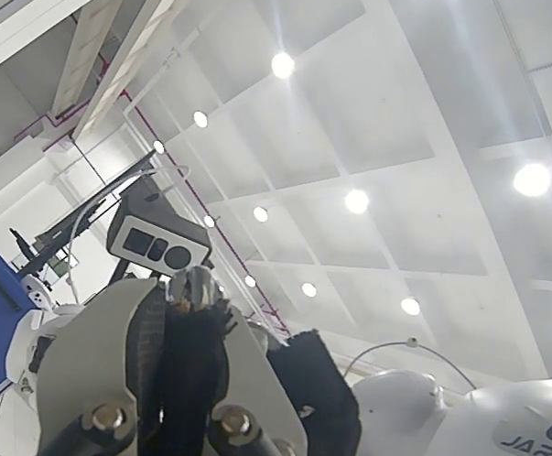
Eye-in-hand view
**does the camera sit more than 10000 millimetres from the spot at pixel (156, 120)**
no

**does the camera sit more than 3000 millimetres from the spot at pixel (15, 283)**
no

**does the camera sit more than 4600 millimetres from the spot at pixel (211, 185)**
yes

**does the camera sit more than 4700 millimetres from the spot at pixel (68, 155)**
yes

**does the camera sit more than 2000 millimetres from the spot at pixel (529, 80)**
yes

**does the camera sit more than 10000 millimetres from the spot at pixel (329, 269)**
no

